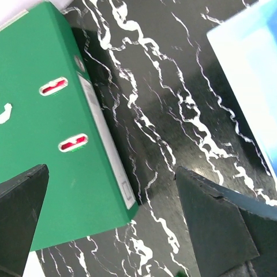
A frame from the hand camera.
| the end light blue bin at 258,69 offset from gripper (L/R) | 6.5 inches to the right. |
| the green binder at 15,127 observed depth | 12.3 inches. |
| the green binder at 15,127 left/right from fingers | 5.4 inches to the left. |
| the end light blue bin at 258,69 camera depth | 10.0 inches. |
